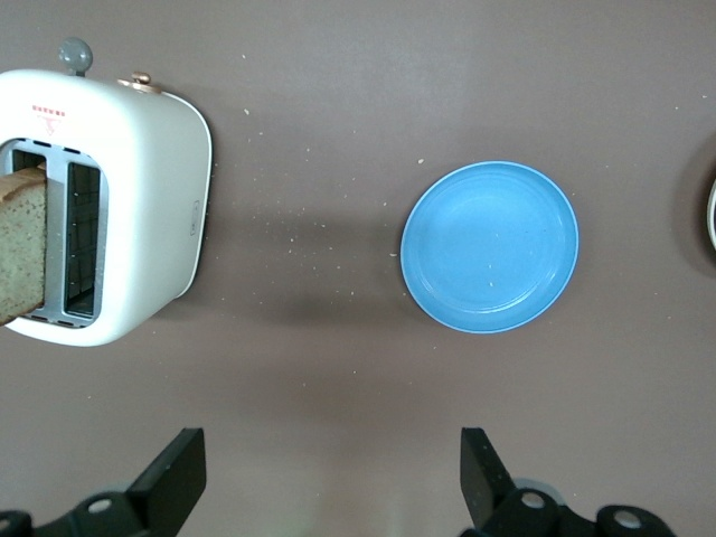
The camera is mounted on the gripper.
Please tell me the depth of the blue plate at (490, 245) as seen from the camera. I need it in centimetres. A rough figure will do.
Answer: approx. 50 cm
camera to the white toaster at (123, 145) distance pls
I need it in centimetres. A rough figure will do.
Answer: approx. 32 cm
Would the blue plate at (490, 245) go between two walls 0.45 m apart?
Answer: yes
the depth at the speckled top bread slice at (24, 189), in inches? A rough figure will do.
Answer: approx. 12 in
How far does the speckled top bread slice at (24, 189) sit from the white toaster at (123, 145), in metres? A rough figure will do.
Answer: approx. 0.08 m
